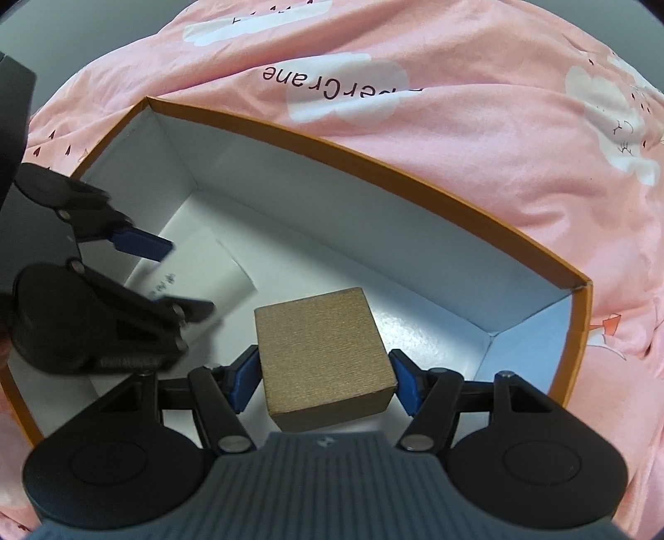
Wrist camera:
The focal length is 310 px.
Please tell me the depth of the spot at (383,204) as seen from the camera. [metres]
0.150
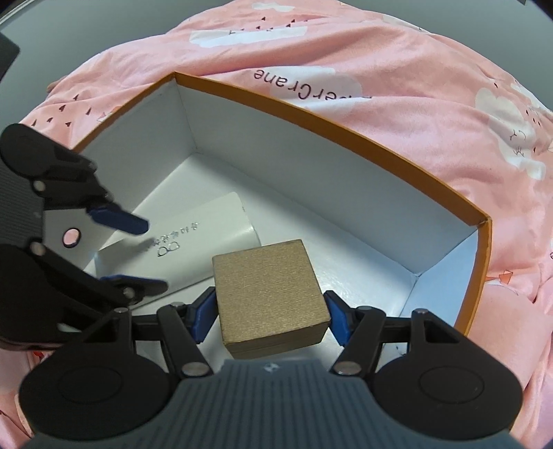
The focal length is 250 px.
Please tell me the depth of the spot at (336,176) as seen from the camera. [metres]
0.195
